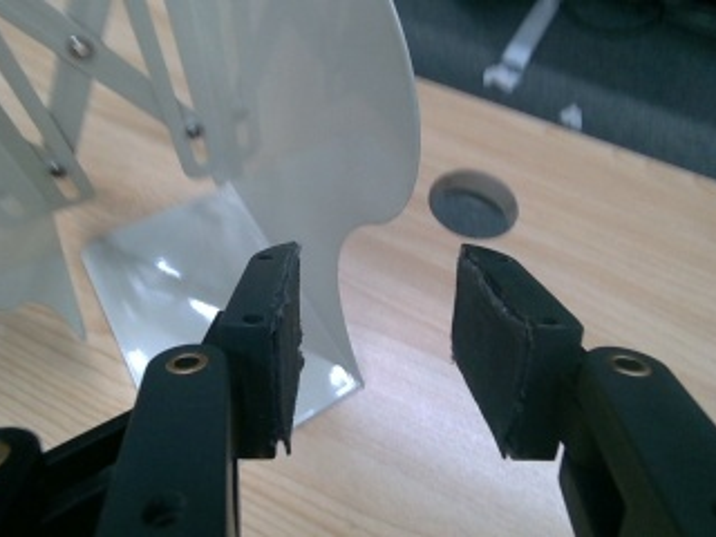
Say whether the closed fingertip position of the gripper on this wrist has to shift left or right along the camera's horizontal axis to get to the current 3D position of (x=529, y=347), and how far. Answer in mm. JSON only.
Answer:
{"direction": "right", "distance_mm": 21}

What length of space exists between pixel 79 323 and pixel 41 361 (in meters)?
0.022

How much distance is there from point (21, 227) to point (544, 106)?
1.267 meters

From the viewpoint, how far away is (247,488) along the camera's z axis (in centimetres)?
19.1

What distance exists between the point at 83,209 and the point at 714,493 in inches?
11.09

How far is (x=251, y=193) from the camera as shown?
246mm

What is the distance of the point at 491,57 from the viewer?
1.343m

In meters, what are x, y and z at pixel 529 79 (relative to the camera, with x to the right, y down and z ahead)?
(0.452, -0.501, 1.301)

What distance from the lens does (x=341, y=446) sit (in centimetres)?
20.2

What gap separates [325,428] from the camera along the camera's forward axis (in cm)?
20.5

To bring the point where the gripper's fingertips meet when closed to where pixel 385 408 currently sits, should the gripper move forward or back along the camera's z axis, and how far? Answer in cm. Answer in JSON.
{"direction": "forward", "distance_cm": 9.9}

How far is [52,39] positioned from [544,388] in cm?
19.9

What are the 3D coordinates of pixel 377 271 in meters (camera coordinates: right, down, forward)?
(0.009, 0.002, 0.247)

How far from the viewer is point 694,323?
9.60 inches

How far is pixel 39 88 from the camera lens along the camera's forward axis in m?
0.301

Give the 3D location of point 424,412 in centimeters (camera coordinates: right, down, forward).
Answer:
(2.8, 6.2, 21.2)

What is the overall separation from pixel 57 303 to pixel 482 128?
10.12 inches

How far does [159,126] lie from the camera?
0.291 meters

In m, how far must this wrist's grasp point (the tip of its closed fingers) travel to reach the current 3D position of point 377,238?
0.147

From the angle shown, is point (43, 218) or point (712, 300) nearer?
point (43, 218)

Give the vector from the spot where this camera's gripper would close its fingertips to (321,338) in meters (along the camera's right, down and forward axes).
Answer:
(-0.022, 0.026, 0.113)

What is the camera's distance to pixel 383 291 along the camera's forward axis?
0.793 feet

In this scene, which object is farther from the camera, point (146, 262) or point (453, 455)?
point (146, 262)

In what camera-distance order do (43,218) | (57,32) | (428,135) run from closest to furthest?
1. (57,32)
2. (43,218)
3. (428,135)

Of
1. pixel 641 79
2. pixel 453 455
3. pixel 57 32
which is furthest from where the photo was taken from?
pixel 641 79

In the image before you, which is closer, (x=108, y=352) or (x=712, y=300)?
(x=108, y=352)

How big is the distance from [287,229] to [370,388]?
8.1 centimetres
